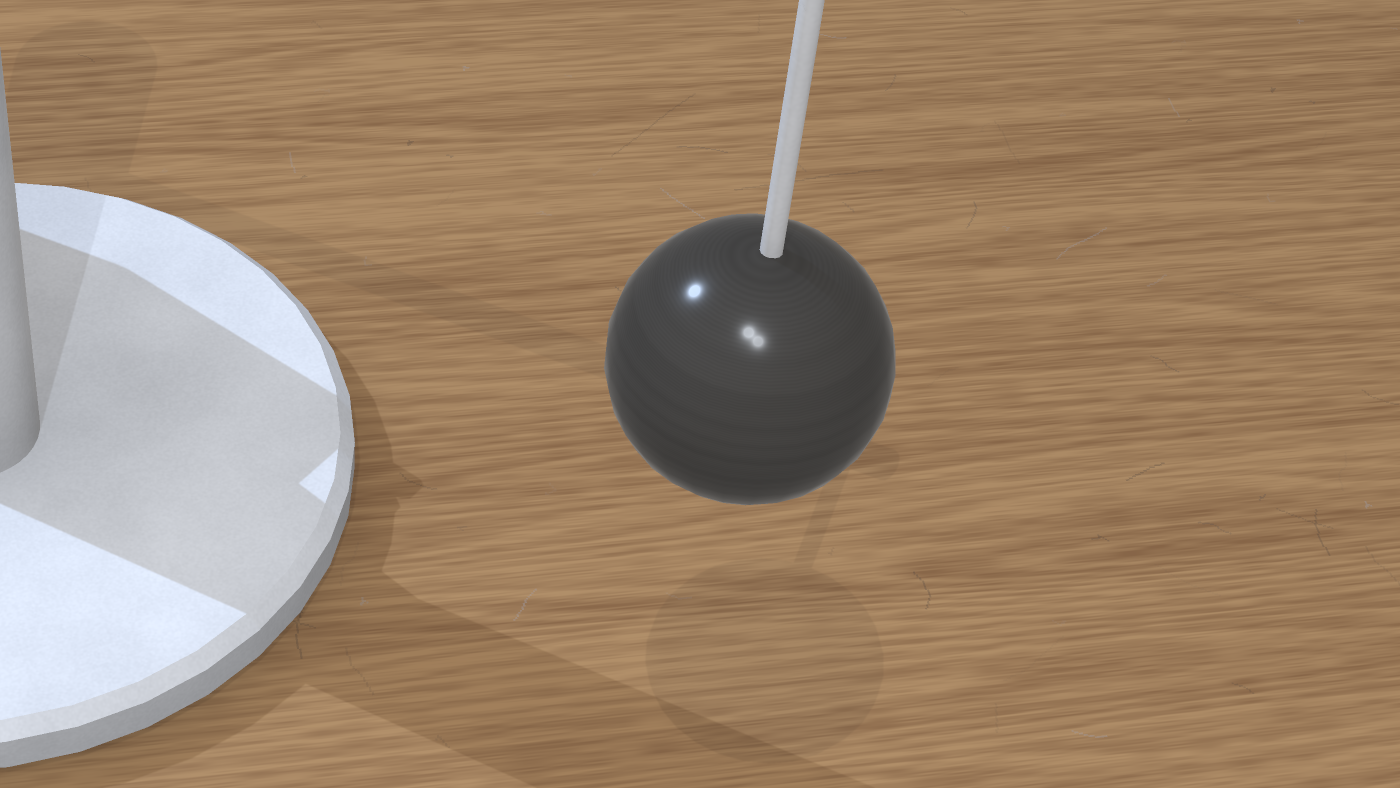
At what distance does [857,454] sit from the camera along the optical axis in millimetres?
404

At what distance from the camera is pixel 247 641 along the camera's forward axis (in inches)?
21.50

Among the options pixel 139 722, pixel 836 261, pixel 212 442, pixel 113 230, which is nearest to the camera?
pixel 836 261

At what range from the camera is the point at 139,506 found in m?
0.56

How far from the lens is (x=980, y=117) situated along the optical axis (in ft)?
2.28

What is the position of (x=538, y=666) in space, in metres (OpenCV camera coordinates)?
(-0.033, 0.055, 0.562)

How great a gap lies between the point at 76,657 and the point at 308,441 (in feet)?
0.23

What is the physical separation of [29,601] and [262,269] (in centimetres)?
10.4

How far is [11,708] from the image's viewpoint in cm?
52.5

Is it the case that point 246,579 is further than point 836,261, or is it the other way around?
point 246,579

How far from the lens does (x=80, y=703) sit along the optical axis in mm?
527

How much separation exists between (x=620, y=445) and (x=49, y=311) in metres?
0.13

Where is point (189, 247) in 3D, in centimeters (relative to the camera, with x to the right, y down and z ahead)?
(-11.3, -3.2, 61.5)

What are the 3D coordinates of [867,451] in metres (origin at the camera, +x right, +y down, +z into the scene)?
(0.037, 0.013, 0.612)

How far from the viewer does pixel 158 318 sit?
0.60 meters

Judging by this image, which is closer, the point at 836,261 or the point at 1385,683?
the point at 836,261

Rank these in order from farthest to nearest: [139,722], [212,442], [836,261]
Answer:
[212,442] > [139,722] > [836,261]

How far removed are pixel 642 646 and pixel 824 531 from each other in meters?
0.05

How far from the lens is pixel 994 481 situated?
610 millimetres

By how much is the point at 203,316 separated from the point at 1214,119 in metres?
0.27

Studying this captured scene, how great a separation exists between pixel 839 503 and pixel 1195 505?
79mm

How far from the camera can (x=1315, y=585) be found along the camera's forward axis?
0.60 meters
